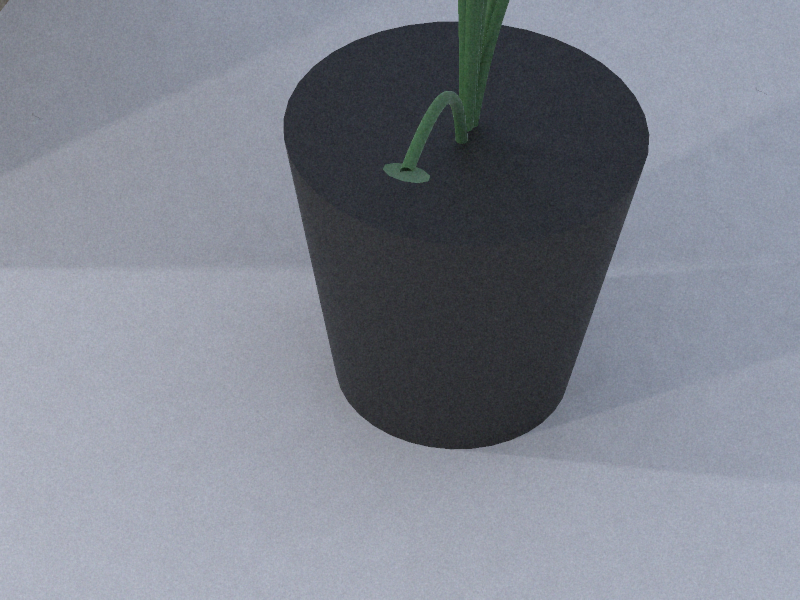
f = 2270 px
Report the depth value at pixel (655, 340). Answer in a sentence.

Pixel (655, 340) sits about 85.4 centimetres away.

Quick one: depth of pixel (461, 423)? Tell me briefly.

Around 79.7 centimetres.

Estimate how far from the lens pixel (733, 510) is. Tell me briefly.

Approximately 79.0 centimetres.

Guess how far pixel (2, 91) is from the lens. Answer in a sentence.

It's roughly 95.8 centimetres from the lens.

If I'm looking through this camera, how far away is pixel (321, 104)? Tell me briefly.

Estimated at 77.3 centimetres.

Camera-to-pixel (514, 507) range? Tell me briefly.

About 78.8 centimetres.

